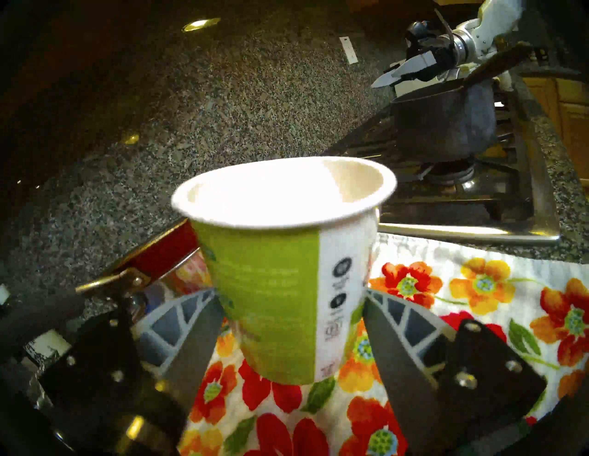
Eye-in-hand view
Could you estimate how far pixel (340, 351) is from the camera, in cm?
approximately 9.7 centimeters
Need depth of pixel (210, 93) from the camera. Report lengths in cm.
approximately 48.3 centimeters
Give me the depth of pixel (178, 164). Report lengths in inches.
approximately 17.9 inches
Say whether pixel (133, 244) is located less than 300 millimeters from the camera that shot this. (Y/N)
N
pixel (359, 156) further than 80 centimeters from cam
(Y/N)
N
